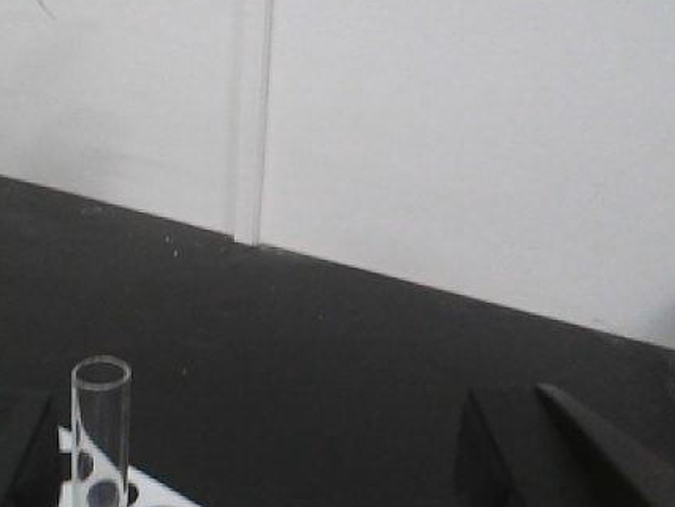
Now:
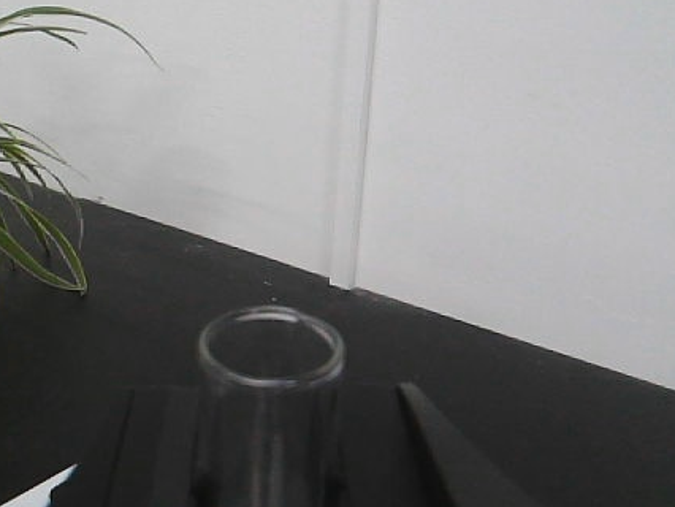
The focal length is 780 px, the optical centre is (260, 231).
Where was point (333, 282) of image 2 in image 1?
[237, 239]
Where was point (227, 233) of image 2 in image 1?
[126, 196]
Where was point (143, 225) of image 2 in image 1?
[37, 191]
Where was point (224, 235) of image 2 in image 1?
[123, 197]
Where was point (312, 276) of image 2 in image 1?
[215, 234]
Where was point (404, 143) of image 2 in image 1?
[305, 90]
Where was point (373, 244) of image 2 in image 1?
[275, 198]
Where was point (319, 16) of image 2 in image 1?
out of view
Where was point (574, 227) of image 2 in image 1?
[470, 166]
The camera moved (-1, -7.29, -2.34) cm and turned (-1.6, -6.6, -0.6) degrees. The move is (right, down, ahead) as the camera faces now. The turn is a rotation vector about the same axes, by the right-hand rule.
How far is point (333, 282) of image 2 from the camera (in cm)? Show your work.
Match in image 1: (237, 239)
Lens distortion: small
With the camera's turn undone = (237, 239) rotated by (1.6, 6.6, 0.6) degrees = (327, 217)
Disparity in y = 217 - 282 = -65 px
Pixels from centre = 217 - 231 = -14 px
Depth = (focal length × move down - pixels from centre × move ahead) / disparity = (780 × (-7.29) - (-14) × (-2.34)) / (-65) = (-5686.2 - 32.76) / (-65) = -5718.96 / (-65) = 88.0 cm
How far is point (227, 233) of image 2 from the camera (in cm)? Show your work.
Match in image 1: (126, 196)
Lens distortion: small
With the camera's turn undone = (126, 196) rotated by (1.6, 6.6, 0.6) degrees = (217, 174)
Disparity in y = 174 - 233 = -59 px
Pixels from centre = 174 - 231 = -57 px
Depth = (focal length × move down - pixels from centre × move ahead) / disparity = (780 × (-7.29) - (-57) × (-2.34)) / (-59) = (-5686.2 - 133.38) / (-59) = -5819.58 / (-59) = 98.6 cm
